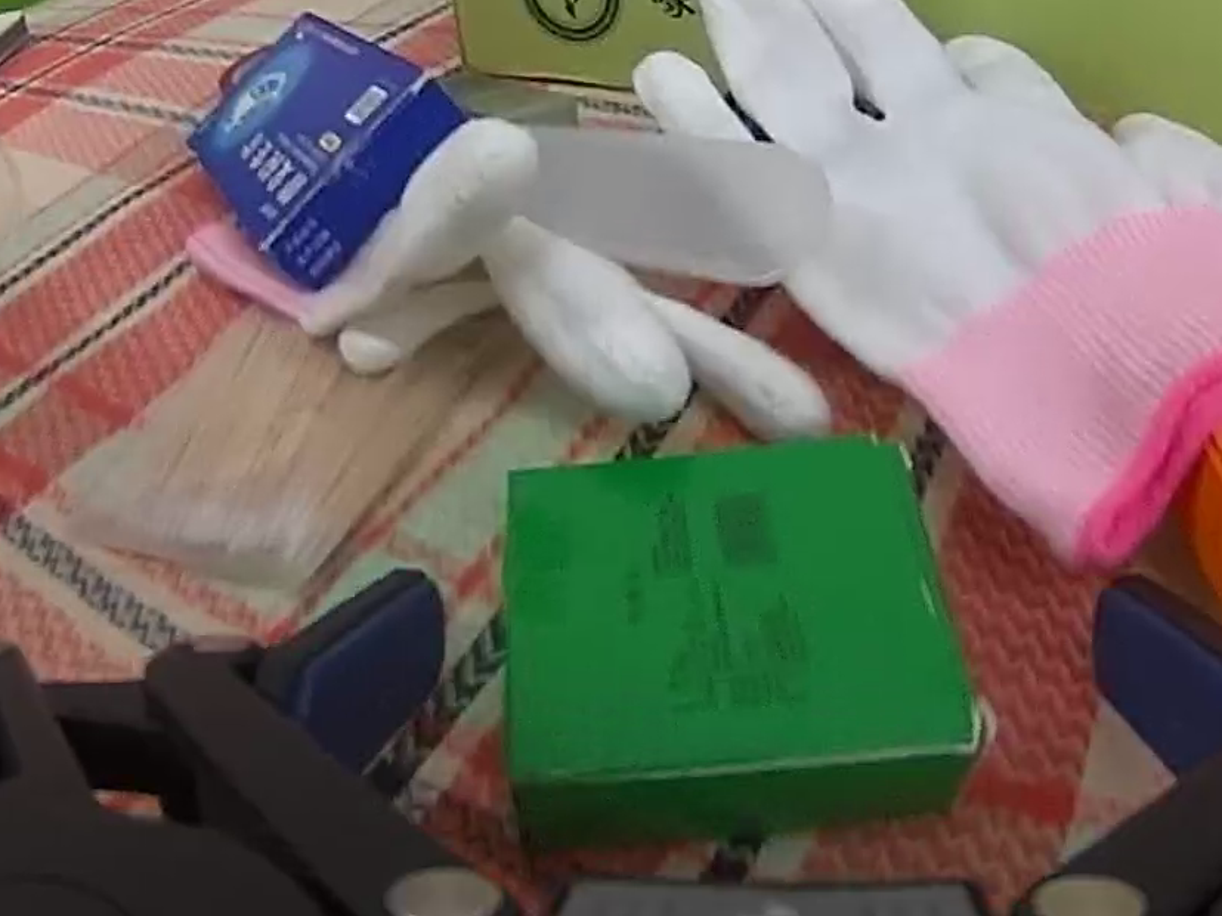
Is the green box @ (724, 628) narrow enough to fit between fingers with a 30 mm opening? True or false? false
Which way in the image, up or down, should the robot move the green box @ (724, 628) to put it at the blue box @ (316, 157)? up
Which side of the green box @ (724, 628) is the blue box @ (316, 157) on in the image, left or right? left
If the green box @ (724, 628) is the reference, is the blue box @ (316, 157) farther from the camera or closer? farther
